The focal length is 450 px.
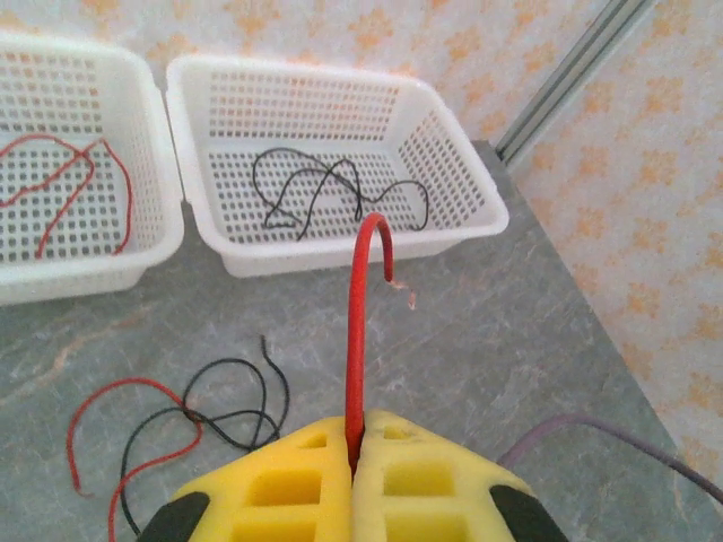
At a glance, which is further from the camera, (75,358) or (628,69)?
(628,69)

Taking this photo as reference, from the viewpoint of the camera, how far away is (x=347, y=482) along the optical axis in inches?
2.55

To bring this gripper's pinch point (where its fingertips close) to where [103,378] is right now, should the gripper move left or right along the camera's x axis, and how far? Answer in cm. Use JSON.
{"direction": "left", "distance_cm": 21.7}

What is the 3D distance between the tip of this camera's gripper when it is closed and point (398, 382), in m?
0.390

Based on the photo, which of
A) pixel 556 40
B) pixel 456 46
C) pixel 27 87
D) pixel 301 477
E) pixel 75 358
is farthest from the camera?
pixel 556 40

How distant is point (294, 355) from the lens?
1.471 feet

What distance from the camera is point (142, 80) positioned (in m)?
0.430

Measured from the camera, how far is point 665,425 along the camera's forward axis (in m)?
0.627

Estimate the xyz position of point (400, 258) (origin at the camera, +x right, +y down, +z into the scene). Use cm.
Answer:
(5.5, -1.7, 54.9)

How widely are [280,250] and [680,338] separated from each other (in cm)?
56.1

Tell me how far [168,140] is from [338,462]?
15.82 inches

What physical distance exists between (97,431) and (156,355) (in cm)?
7.6

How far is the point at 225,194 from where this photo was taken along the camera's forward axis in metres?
0.516

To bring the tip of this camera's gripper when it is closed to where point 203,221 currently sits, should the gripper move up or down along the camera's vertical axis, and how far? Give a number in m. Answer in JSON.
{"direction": "up", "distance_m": 0.077}

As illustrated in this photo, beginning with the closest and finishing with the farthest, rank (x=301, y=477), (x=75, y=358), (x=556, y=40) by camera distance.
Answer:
1. (x=301, y=477)
2. (x=75, y=358)
3. (x=556, y=40)

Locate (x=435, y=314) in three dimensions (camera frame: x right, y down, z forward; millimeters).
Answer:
(96, 51, 538)

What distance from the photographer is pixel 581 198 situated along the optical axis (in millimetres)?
708

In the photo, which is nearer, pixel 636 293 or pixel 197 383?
pixel 197 383

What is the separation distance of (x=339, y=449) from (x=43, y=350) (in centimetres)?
39.7

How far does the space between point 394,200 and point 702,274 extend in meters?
0.408

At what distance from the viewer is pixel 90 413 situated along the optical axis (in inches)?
14.17

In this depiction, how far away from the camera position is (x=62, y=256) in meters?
0.412

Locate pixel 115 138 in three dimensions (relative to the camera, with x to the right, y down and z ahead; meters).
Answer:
(-0.263, -0.146, 0.482)

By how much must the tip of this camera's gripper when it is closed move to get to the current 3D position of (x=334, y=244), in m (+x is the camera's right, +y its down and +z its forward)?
(-0.020, -0.060, 0.312)

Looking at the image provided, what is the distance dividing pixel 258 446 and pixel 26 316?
9.06 inches

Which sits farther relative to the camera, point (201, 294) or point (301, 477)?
point (201, 294)

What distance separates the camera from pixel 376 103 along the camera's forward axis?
0.607 meters
